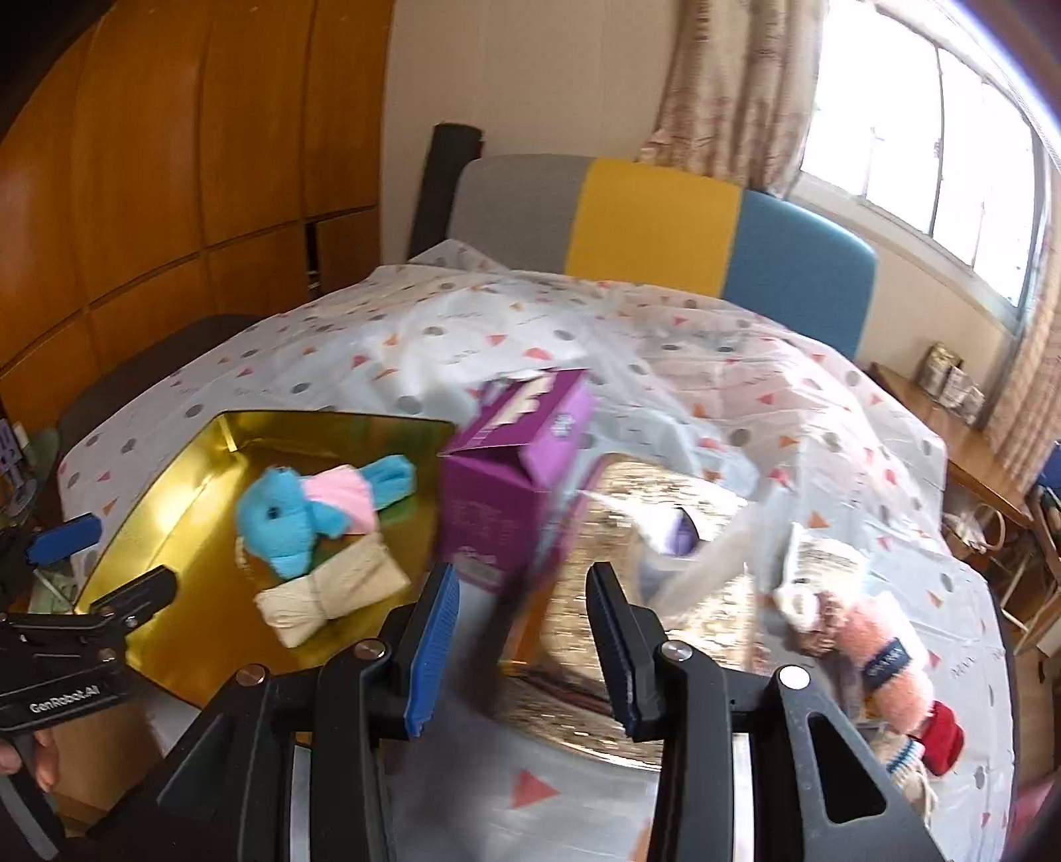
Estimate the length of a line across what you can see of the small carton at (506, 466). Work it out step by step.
Physical size ≈ 6.3 cm
Edges: (449, 443), (556, 487)
Apparent size = √((556 − 449)² + (487 − 443)²) = 116 px
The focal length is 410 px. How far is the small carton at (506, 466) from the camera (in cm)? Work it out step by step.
Depth = focal length × physical size / apparent size = 410 × 6.3 / 116 = 22.3 cm
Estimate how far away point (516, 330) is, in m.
0.594
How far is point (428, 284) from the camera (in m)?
0.817
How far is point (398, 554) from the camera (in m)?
0.299
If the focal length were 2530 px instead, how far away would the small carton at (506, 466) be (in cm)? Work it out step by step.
Depth = focal length × physical size / apparent size = 2530 × 6.3 / 116 = 137.4 cm
